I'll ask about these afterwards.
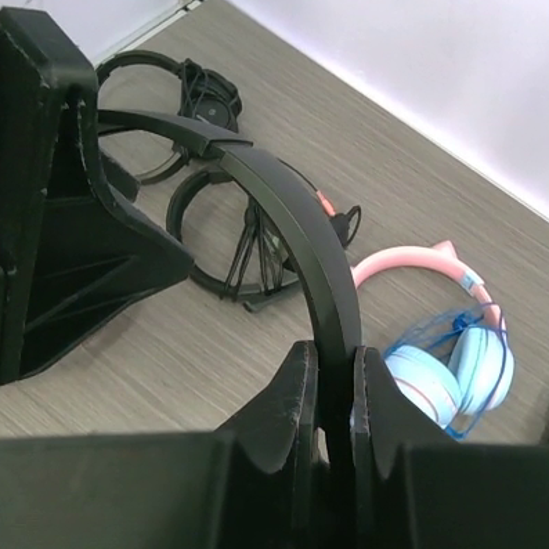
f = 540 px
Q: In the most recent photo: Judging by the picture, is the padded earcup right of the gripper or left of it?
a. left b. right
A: b
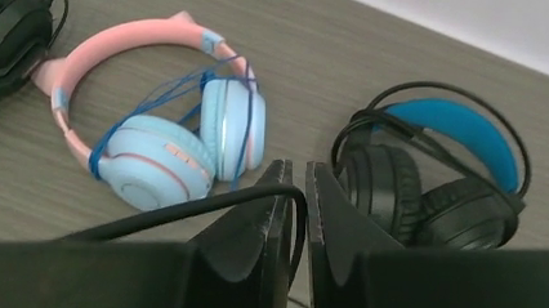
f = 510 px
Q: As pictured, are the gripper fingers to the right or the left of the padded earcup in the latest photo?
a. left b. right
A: a
